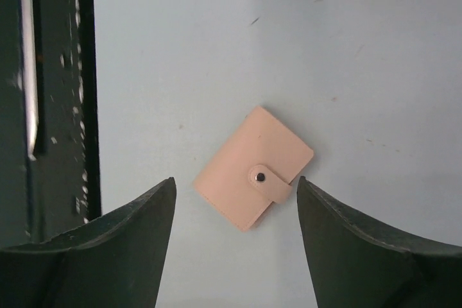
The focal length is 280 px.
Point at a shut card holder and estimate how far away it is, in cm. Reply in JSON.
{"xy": [246, 159], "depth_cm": 26.4}
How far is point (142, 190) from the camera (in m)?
0.29
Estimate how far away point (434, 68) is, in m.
0.29
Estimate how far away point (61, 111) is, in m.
0.29
